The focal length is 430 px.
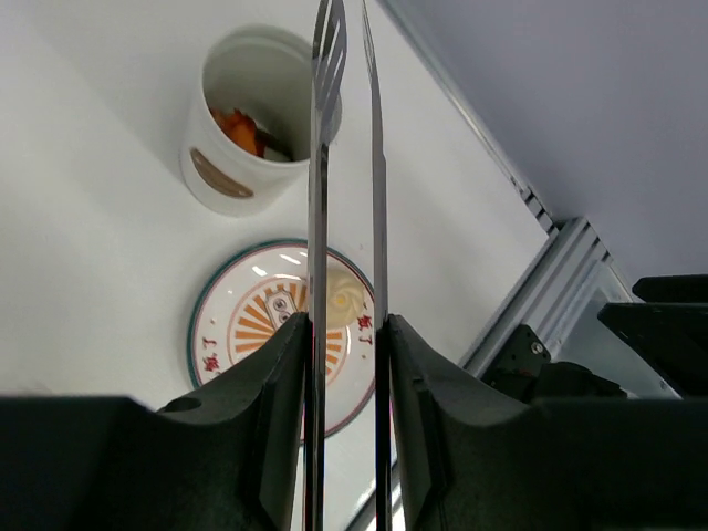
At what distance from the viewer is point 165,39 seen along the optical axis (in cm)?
41.5

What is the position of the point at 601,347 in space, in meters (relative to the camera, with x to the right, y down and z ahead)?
(0.366, 0.117, 0.638)

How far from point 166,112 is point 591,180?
21.70 inches

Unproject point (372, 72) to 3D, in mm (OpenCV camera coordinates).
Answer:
(20, -233, 507)

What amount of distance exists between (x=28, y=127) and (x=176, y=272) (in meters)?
0.168

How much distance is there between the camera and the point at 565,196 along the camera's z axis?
25.58 inches

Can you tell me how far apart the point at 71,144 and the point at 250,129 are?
153mm

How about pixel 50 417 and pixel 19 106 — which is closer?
pixel 50 417

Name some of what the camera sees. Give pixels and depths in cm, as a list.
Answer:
- white lunch box (246, 124): 39.8 cm
- pale beige ball (345, 297): 41.8 cm

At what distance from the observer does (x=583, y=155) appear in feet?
1.924

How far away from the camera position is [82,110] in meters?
0.377

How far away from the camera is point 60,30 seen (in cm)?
37.7

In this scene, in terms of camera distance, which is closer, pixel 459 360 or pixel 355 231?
pixel 355 231

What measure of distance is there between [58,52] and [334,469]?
0.467 metres

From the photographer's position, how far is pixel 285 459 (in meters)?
0.104

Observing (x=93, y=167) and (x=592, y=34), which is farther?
(x=592, y=34)

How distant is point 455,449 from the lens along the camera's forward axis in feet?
0.208

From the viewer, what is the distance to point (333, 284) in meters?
0.420
